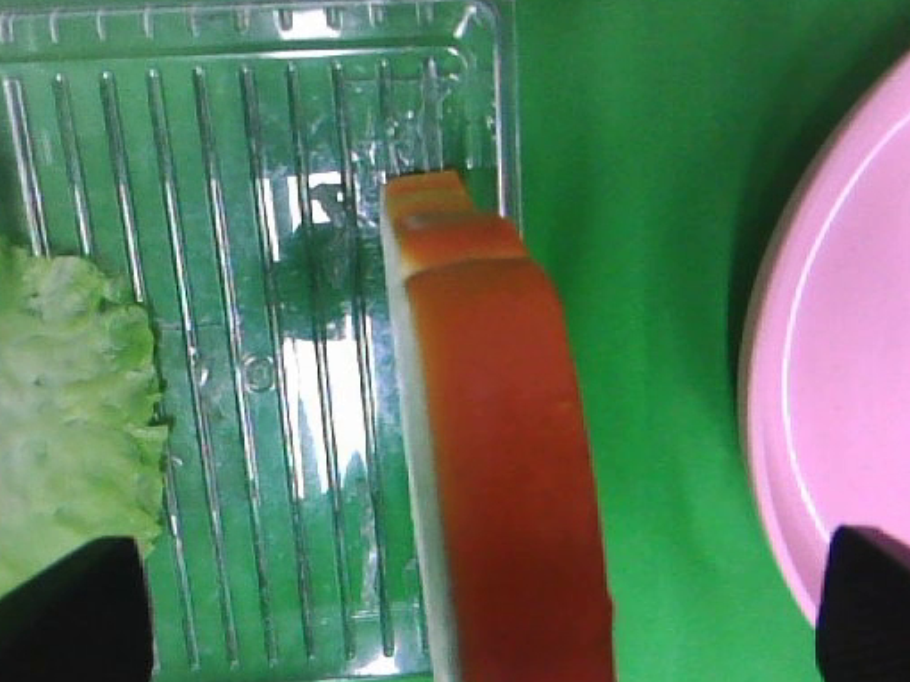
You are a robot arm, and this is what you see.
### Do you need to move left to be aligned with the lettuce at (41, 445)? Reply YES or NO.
YES

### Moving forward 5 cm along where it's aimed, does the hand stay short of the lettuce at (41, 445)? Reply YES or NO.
YES

